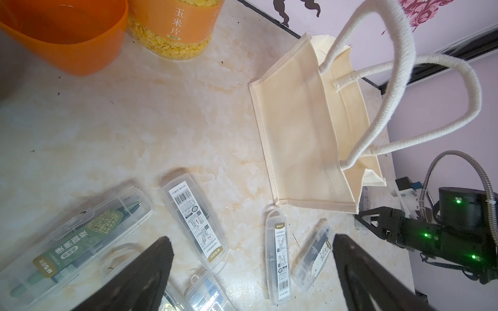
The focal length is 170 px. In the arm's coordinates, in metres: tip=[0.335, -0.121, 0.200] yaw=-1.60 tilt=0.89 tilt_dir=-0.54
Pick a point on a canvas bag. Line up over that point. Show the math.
Canvas bag: pixel (317, 132)
Spot straight below the gripper: (185, 221)
Offset right in the image ≈ 0.142 m
Offset up in the image ≈ 0.109 m
Image right, in the arm's axes = (cos(yaw), sin(yaw)) = (cos(-1.60), sin(-1.60)) = (-0.029, -1.000)
Image up, in the arm's axes = (-sin(yaw), cos(yaw)) = (1.000, -0.029)
Move = offset right × image right + offset up × image up = 0.142 × (-0.029, -1.000) + 0.109 × (1.000, -0.029) = (0.105, -0.145) m
New position = tip + move = (0.335, -0.121) + (0.105, -0.145) = (0.440, -0.266) m
Length of the move = √(0.105² + (-0.145)²) = 0.179 m
Lined up already (within 0.02 m)? 0.179 ≥ 0.02, so no
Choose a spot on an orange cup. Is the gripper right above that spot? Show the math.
Orange cup: pixel (73, 33)
Spot straight below the gripper: (185, 221)
Offset right in the image ≈ -0.157 m
Offset up in the image ≈ 0.219 m
Image right, in the arm's axes = (cos(yaw), sin(yaw)) = (cos(-1.60), sin(-1.60)) = (-0.029, -1.000)
Image up, in the arm's axes = (-sin(yaw), cos(yaw)) = (1.000, -0.029)
Move = offset right × image right + offset up × image up = -0.157 × (-0.029, -1.000) + 0.219 × (1.000, -0.029) = (0.224, 0.151) m
New position = tip + move = (0.335, -0.121) + (0.224, 0.151) = (0.559, 0.030) m
Length of the move = √(0.224² + 0.151²) = 0.270 m
Lined up (within 0.02 m)? 0.270 ≥ 0.02, so no
